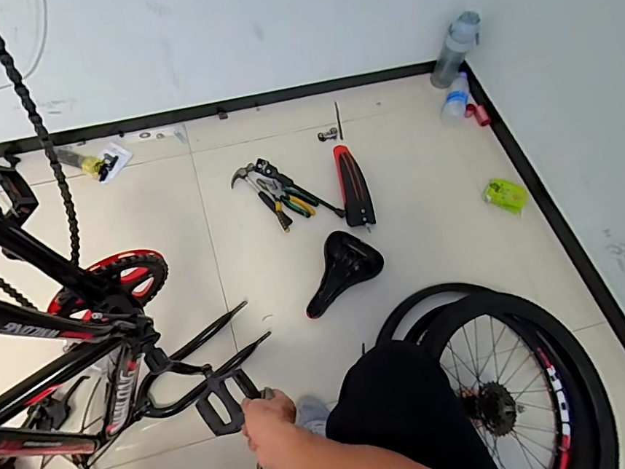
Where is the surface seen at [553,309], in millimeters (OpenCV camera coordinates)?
(646, 207, 1149)

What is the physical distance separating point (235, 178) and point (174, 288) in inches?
14.54

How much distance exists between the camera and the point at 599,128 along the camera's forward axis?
824mm

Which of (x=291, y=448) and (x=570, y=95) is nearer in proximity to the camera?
(x=291, y=448)

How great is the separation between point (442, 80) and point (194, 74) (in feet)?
2.499

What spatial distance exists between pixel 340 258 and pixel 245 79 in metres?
0.608

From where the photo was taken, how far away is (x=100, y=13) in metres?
0.999

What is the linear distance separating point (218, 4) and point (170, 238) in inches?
23.87

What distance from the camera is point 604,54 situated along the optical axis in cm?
69.6

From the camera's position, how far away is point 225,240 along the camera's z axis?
110.5cm

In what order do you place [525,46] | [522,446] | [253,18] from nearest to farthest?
1. [522,446]
2. [525,46]
3. [253,18]

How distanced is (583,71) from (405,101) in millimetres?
587

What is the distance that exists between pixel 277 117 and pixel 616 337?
3.526ft

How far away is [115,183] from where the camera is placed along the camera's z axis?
3.756 feet

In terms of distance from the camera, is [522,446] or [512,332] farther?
[512,332]

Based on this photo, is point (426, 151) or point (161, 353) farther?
point (426, 151)

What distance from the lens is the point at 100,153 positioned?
1.171 metres

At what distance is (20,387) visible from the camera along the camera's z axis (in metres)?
0.474

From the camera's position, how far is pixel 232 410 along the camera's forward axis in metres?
0.621

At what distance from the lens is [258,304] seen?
3.376 ft

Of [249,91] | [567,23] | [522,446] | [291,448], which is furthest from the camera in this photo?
[249,91]

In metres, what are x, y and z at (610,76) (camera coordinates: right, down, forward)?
(0.456, -0.240, 0.685)

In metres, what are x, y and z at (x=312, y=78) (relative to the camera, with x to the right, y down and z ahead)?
(-0.006, -0.472, 1.273)
